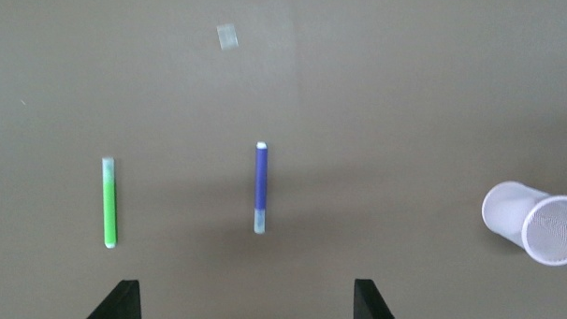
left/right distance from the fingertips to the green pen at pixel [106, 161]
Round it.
Left by 23cm
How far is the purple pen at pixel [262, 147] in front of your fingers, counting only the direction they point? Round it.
36cm
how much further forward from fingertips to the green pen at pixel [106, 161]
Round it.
36cm
